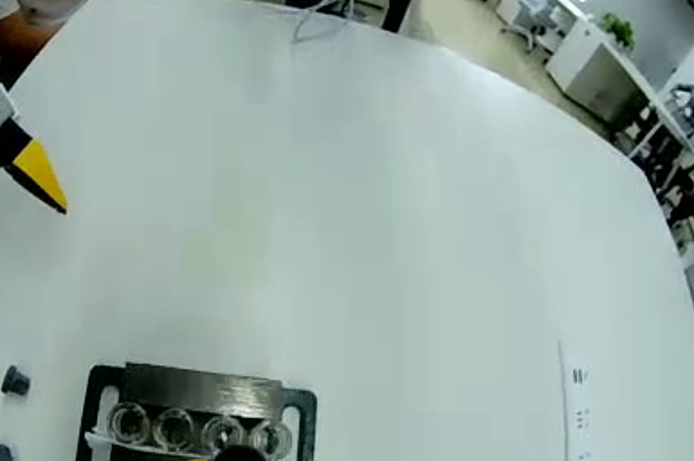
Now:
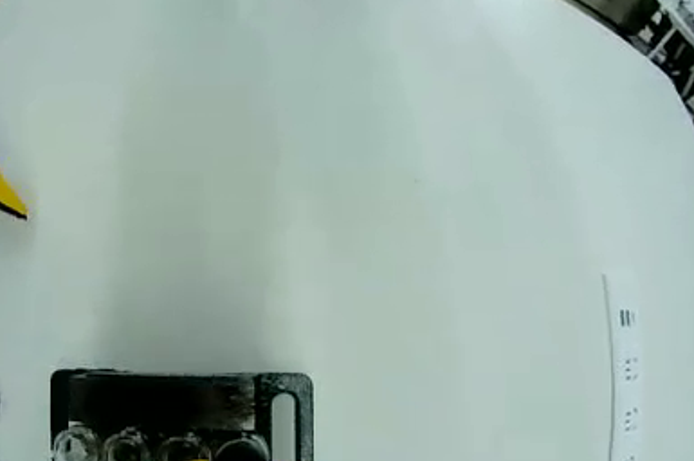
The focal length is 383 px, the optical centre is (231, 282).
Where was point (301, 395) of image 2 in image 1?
[306, 408]
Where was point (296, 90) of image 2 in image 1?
[319, 162]
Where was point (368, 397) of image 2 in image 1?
[360, 413]
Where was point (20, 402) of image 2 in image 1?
[48, 389]
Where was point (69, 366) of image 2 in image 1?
[108, 363]
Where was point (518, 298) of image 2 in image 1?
[485, 347]
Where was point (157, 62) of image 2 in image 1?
[206, 117]
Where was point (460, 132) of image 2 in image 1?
[447, 211]
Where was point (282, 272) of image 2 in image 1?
[297, 305]
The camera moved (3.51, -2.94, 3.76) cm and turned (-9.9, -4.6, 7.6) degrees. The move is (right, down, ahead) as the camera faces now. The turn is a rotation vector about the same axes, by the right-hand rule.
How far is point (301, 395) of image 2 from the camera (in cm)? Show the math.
Same point in image 1: (306, 408)
Lens distortion: too large to triangulate
Depth by eye ≈ 18.7 cm
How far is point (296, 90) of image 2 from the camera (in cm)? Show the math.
Same point in image 1: (319, 162)
Lens distortion: too large to triangulate
Depth by eye ≈ 23.7 cm
